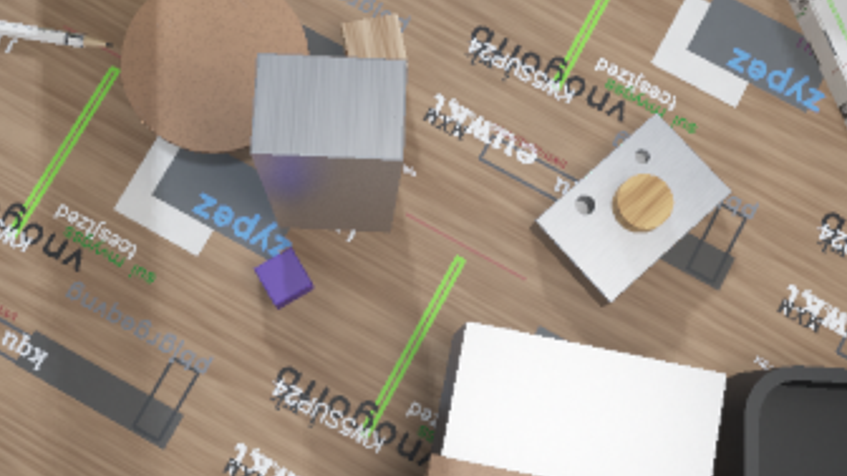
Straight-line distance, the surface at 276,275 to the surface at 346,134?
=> 14.7 cm.
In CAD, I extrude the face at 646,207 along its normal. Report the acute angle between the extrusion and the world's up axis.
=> 0 deg.
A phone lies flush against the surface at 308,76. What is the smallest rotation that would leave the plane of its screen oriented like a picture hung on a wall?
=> 90 deg.
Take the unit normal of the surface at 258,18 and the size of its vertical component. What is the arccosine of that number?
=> 0 deg.
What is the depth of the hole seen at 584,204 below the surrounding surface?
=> 1.6 cm.
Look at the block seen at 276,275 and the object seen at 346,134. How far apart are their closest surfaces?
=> 1.3 cm.
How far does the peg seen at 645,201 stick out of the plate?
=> 1.3 cm.
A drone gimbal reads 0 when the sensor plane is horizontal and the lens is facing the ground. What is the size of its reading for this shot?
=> 10 deg.
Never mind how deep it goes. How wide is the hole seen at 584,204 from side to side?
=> 1.0 cm.
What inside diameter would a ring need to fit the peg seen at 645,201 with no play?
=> 2.7 cm.
